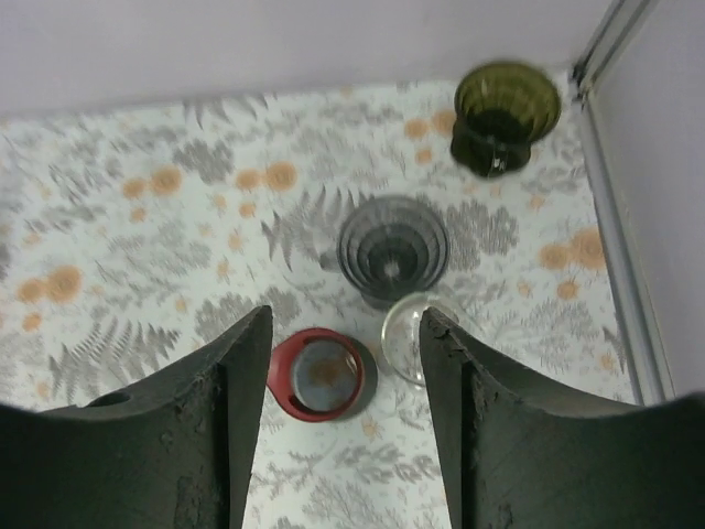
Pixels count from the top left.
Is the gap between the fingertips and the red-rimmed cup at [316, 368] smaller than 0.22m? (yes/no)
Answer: No
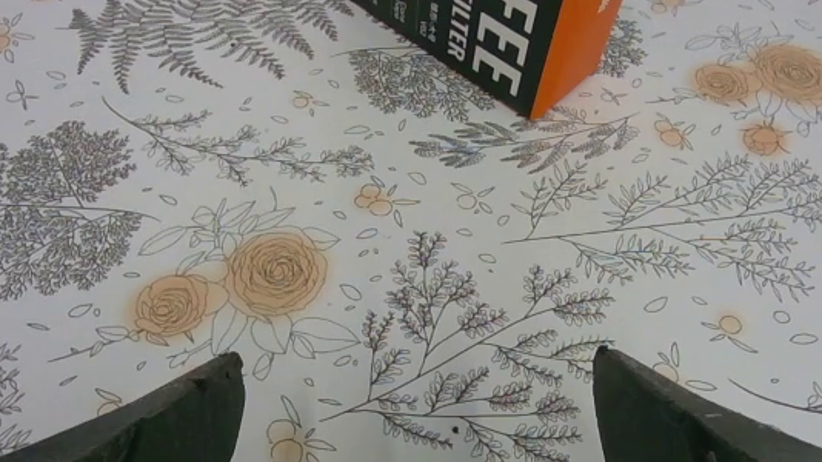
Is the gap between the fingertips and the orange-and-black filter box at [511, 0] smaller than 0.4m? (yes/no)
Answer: Yes
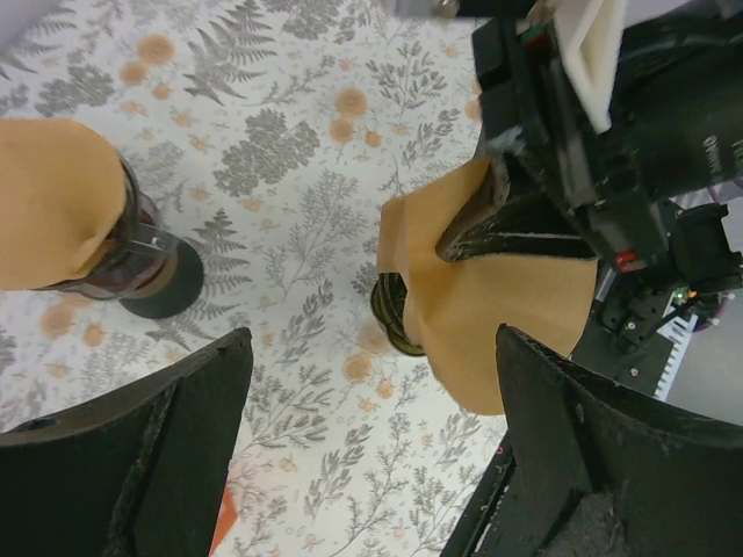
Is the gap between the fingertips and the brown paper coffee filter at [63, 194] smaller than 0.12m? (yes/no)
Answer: No
